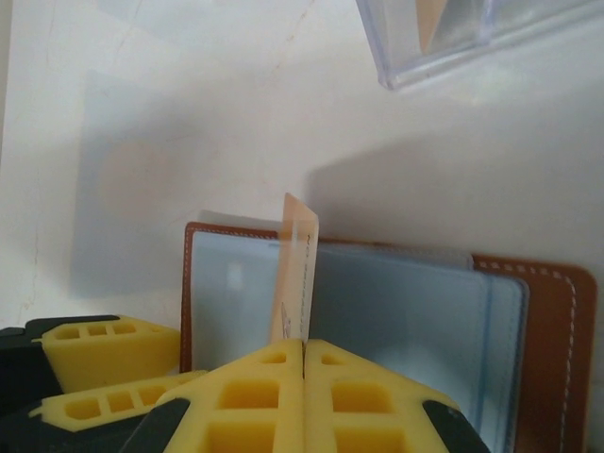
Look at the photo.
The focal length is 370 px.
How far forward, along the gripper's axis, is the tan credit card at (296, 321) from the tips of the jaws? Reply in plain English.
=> The fingertips would draw even with the tan credit card at (296, 321) after a forward move of 11 millimetres.
